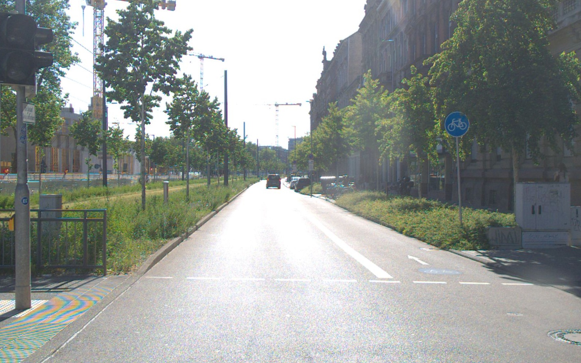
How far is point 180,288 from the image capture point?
28.0ft

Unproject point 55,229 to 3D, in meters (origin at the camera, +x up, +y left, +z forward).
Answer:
(-0.83, 4.29, 11.19)

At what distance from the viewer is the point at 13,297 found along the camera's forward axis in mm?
7594

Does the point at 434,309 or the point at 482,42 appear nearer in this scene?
the point at 434,309

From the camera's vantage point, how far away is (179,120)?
25.9 metres

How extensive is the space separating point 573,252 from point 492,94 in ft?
14.4

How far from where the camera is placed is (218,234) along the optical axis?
16.3m

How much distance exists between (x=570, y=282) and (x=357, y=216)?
16945 millimetres

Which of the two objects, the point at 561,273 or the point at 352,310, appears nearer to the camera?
the point at 352,310

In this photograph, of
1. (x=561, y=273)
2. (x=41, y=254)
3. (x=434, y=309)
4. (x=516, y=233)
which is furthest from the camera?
(x=516, y=233)

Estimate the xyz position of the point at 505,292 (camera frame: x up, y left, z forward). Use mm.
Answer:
(-1501, -3057, 8841)

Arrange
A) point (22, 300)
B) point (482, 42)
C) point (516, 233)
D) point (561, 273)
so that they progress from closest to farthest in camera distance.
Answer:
1. point (22, 300)
2. point (561, 273)
3. point (516, 233)
4. point (482, 42)

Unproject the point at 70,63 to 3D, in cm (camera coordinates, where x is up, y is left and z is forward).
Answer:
(1167, 2287, 6347)

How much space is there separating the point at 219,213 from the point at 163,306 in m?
17.8

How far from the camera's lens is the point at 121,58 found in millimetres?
15338

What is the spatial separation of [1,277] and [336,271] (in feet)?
17.2

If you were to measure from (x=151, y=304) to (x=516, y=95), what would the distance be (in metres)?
10.5

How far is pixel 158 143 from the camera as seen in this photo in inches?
2985

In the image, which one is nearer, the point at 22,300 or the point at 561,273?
the point at 22,300

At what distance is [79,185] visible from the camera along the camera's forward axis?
45.9 m

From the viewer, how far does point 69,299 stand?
7.50 metres

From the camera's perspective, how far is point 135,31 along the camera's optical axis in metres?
15.5

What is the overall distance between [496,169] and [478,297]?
22.1 meters
